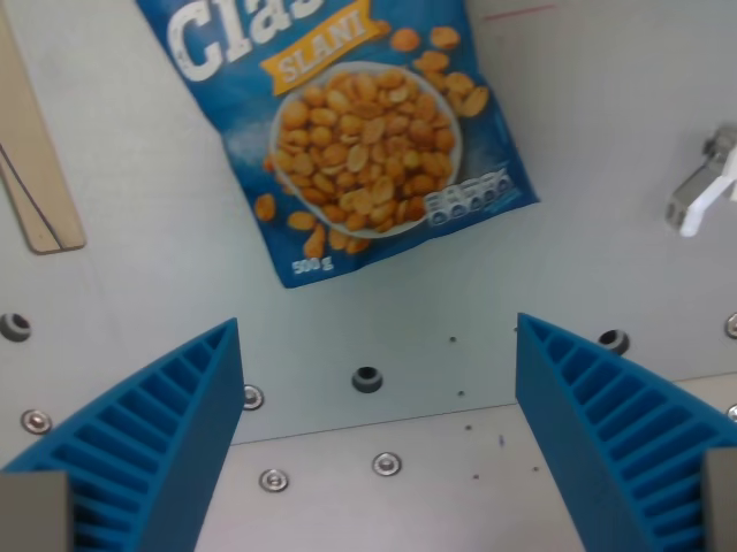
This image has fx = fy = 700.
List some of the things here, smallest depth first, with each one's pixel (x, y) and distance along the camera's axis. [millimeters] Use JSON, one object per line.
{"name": "blue peanut bag", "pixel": [356, 133], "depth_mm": 319}
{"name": "metal clamp", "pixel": [688, 206], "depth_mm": 348}
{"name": "wooden stick", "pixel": [47, 215], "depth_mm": 366}

